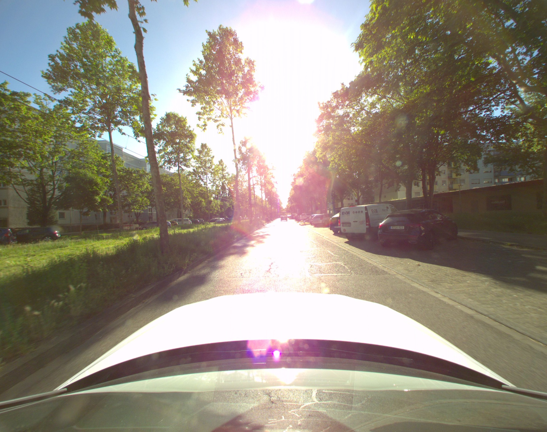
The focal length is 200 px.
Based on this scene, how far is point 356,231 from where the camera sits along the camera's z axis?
10.7 m

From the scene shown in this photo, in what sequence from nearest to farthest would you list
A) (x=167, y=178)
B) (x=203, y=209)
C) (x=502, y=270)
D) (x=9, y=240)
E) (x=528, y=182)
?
(x=502, y=270), (x=9, y=240), (x=528, y=182), (x=167, y=178), (x=203, y=209)

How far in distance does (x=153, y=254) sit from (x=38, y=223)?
40.6 meters

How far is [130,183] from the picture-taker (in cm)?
3337

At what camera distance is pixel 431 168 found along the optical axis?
99.9 feet

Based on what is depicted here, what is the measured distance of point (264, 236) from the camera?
48.5 feet

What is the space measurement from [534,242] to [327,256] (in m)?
6.89

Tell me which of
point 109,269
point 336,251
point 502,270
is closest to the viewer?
point 109,269

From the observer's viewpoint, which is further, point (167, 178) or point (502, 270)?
point (167, 178)

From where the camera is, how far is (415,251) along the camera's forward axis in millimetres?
7184

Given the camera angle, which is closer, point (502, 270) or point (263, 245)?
point (502, 270)

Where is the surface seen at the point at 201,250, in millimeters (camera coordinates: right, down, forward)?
(-2796, 1313, 7578)

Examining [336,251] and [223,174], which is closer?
[336,251]

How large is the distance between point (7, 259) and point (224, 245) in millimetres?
8876

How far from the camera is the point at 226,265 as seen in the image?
21.1ft

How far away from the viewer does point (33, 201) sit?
30.9 meters

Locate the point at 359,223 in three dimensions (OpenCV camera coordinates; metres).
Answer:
(4.21, 0.46, 10.53)

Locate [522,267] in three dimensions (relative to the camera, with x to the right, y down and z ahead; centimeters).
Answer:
(580, 122, 484)

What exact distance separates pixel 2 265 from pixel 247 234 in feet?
37.2

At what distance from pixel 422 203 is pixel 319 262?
46110mm

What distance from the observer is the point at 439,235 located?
9.23 m

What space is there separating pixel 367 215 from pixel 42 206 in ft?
148

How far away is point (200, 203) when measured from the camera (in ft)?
201
